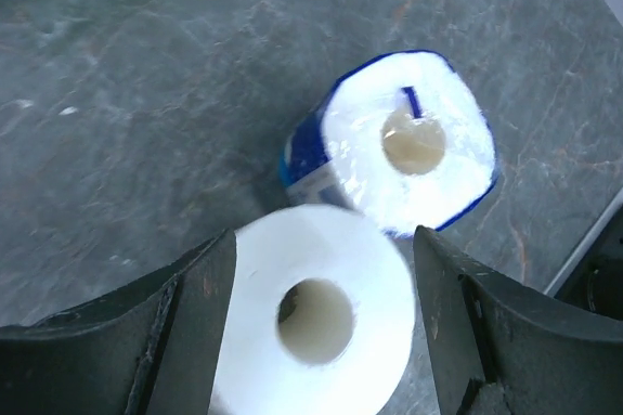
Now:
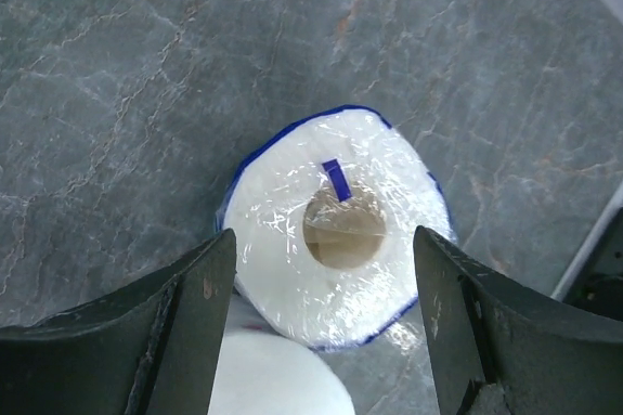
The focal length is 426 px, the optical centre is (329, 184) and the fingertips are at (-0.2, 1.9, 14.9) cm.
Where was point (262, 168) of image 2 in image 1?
[356, 84]
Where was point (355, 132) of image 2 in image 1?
[428, 70]
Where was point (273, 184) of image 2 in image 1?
[363, 98]
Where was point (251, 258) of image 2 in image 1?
[345, 152]
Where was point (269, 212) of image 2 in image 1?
[359, 119]
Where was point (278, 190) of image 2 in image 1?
[367, 103]
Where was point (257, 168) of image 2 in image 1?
[352, 83]
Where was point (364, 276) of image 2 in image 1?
[429, 180]
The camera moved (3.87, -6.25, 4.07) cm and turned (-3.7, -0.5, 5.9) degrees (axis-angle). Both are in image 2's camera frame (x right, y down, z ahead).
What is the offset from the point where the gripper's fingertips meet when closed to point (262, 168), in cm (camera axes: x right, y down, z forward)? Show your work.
Same point in image 1: (356, 84)
Lens distortion: small
Corrected for the turn = (356, 84) rotated by (3.7, 0.5, -5.9) degrees = (348, 52)
Disparity in y = 52 - 168 = -116 px
Pixels from centre = 52 - 184 = -132 px
Depth = (focal length · move down - pixels from centre · move ahead) / disparity = (426 · (-6.25) - (-132) · 4.07) / (-116) = (-2662.5 - (-537.24)) / (-116) = -2125.26 / (-116) = 18.3 cm
Right of the camera = (x - centre x) · depth / focal length = (262 - 329) · 18.3 / 426 = -2.9 cm
Down from the camera = (y - centre y) · depth / focal length = (168 - 184) · 18.3 / 426 = -0.7 cm
Offset = (right, down, depth) - fingertips = (-2.9, -0.7, 18.3) - (-0.2, 1.9, 14.9) = (-2.7, -2.6, 3.4) cm
Between the fingers? no
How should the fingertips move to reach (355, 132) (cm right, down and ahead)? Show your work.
Same point in image 1: (428, 70)
Lens distortion: small
Corrected for the turn = (428, 70) rotated by (3.7, 0.5, -5.9) degrees = (420, 30)
Disparity in y = 30 - 132 = -102 px
Pixels from centre = 30 - 184 = -154 px
Depth = (focal length · move down - pixels from centre · move ahead) / disparity = (426 · (-6.25) - (-154) · 4.07) / (-102) = (-2662.5 - (-626.78)) / (-102) = -2035.72 / (-102) = 20.0 cm
Right of the camera = (x - centre x) · depth / focal length = (355 - 329) · 20.0 / 426 = 1.2 cm
Down from the camera = (y - centre y) · depth / focal length = (132 - 184) · 20.0 / 426 = -2.4 cm
Offset = (right, down, depth) - fingertips = (1.2, -2.4, 20.0) - (-0.2, 1.9, 14.9) = (1.4, -4.3, 5.1) cm
Between the fingers? no
